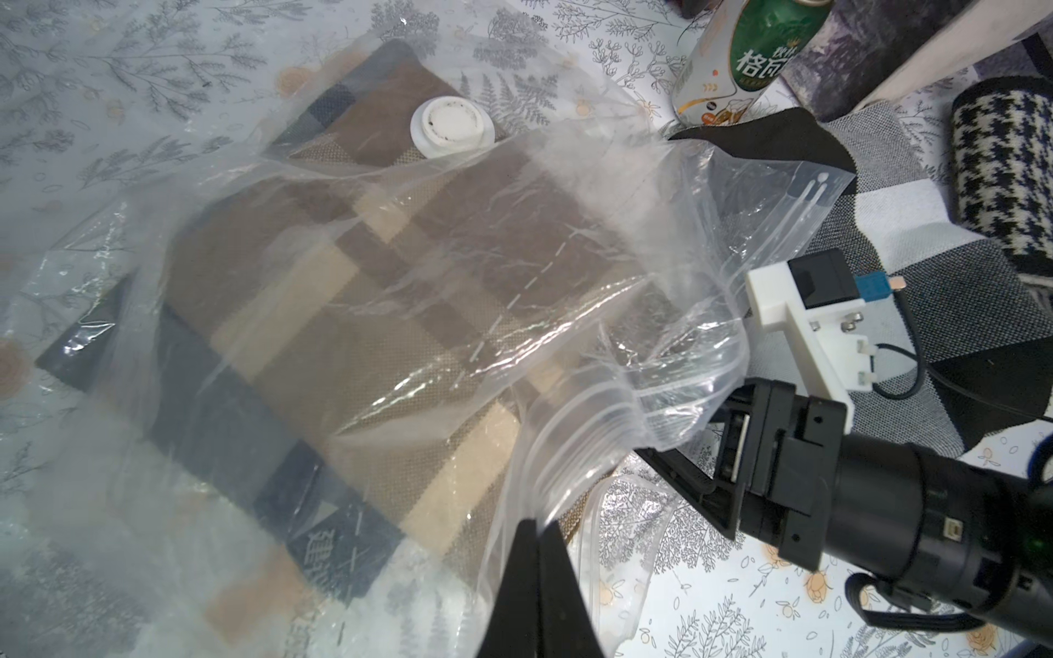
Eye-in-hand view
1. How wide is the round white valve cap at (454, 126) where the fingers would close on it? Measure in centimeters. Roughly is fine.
Roughly 6 cm.
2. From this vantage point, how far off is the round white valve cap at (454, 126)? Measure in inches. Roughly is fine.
Roughly 11 in.
